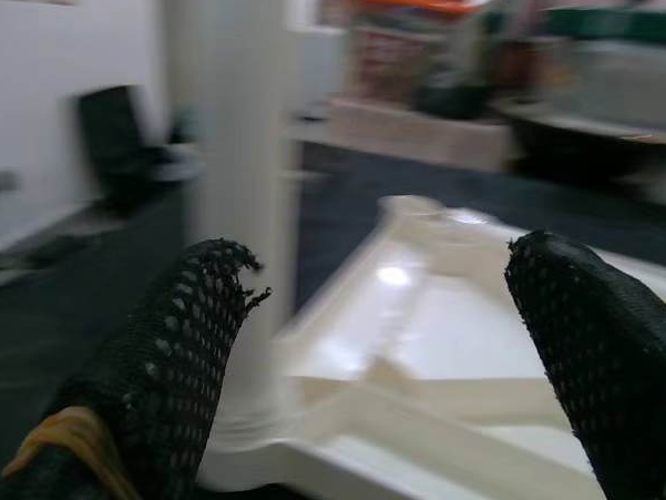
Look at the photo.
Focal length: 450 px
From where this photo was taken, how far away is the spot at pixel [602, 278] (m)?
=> 0.073 m
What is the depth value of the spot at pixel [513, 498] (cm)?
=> 20.9 cm
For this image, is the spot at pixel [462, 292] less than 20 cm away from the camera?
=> no
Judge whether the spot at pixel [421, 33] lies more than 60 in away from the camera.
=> no
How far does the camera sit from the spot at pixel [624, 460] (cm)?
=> 6.5 cm
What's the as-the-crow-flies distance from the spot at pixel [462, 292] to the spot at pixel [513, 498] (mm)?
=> 192 mm
